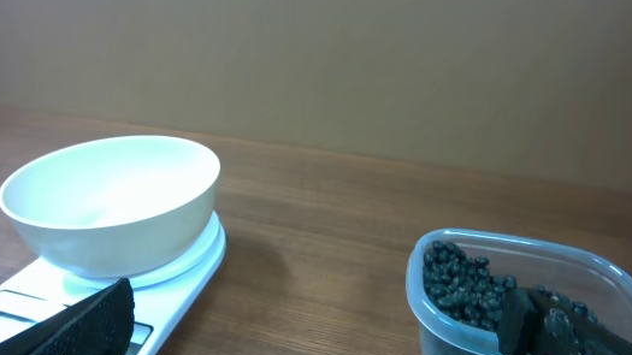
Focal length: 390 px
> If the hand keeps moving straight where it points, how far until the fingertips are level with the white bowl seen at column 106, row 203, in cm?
Estimated 26.3 cm.
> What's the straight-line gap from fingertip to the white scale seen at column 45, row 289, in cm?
It's 32.0 cm.
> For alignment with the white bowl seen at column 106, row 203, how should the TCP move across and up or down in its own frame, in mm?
The in-plane displacement from the gripper axis to the white bowl seen at column 106, row 203 amounts to 219 mm to the left and 128 mm down.
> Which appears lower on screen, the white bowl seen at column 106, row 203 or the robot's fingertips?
The robot's fingertips are lower in the picture.
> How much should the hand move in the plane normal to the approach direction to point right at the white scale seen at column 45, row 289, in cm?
Move 22.6 cm to the left and 15.2 cm down.
